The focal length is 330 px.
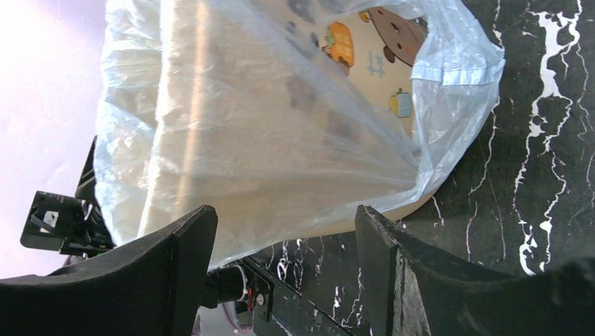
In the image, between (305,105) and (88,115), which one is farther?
(88,115)

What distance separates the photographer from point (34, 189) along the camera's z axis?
27.04 inches

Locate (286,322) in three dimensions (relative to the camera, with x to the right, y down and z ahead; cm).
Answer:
(-1.7, 24.0, 50.5)

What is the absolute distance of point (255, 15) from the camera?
0.441 ft

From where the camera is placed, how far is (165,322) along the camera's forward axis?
0.093m

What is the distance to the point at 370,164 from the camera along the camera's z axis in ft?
0.554

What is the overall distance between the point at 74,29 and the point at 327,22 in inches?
29.19

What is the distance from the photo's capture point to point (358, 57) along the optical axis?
0.187 meters

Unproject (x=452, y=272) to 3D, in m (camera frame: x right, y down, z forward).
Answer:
(0.034, 0.023, 0.071)

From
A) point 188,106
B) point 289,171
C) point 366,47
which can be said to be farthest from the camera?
point 366,47

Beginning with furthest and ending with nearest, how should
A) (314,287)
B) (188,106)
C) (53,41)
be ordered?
(53,41) → (314,287) → (188,106)

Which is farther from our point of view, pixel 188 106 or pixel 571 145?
pixel 571 145

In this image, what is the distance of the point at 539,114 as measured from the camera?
9.21 inches

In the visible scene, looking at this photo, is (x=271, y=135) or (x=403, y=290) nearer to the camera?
(x=403, y=290)

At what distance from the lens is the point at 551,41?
0.754ft

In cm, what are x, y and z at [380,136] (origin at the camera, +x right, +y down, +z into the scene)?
(4.2, -1.6, 16.6)

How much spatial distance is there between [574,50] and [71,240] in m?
0.560

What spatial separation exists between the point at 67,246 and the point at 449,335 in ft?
1.650

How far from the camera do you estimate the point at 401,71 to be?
0.688 ft

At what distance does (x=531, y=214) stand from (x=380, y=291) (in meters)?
0.195

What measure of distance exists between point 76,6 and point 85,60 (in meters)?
0.109

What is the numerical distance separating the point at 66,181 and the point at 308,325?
0.614 metres

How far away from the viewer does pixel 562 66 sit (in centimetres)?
22.3
